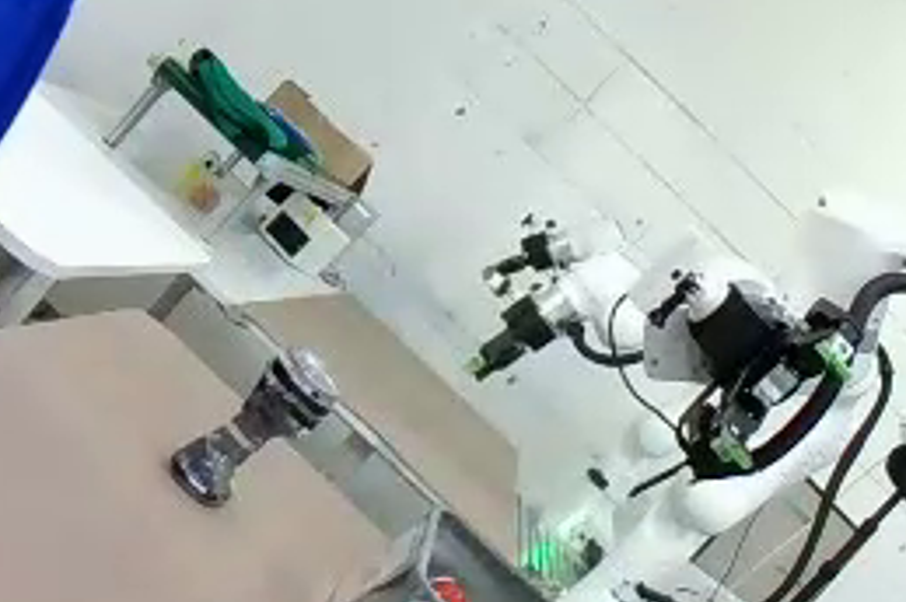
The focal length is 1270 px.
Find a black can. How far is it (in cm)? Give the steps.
Location: (239, 435)
Opposite edges: (189, 494), (320, 368)
Apparent span = sqrt((320 - 189)^2 + (494 - 368)^2) = 182 px
True span: about 13.0 cm
Depth = focal length * true span / apparent span = 1270 * 13.0 / 182 = 90.7 cm
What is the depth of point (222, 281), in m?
2.04
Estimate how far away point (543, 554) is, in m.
2.69
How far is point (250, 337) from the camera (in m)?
2.03
